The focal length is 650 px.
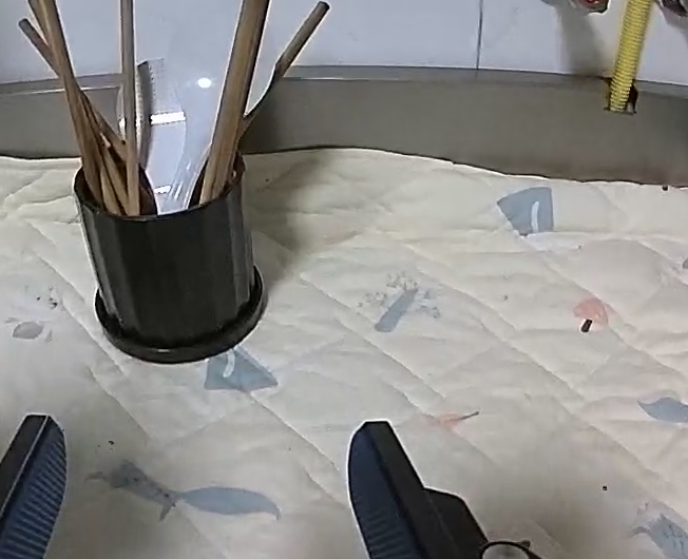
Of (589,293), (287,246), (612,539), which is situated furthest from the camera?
(287,246)

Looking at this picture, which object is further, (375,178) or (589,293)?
(375,178)

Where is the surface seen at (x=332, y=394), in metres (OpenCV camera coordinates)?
(-0.005, 0.068, 0.380)

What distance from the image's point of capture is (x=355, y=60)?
47.8 centimetres

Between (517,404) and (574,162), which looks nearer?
(517,404)

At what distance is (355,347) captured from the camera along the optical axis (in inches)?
16.14

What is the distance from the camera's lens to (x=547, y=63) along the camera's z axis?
0.48 meters

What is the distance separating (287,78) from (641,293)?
0.31m

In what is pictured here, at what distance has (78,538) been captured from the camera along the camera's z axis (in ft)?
0.97

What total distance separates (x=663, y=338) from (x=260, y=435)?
28.0cm

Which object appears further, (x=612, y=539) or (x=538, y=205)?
(x=538, y=205)

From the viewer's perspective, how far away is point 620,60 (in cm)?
46.5

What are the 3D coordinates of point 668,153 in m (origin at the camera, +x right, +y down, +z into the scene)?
(0.287, -0.103, 0.505)

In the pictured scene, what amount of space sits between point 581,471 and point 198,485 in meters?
0.21

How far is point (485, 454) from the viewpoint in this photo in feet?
1.15

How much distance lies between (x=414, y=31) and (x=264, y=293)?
0.23 meters

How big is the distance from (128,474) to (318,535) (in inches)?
4.29

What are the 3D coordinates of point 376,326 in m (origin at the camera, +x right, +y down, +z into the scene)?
(0.021, 0.031, 0.425)

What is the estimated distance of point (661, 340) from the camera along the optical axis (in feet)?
1.35

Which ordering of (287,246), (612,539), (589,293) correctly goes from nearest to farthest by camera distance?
(612,539) < (589,293) < (287,246)

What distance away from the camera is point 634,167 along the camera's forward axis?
0.51 m

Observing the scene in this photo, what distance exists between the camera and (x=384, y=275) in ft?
1.52

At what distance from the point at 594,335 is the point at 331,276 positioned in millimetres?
190
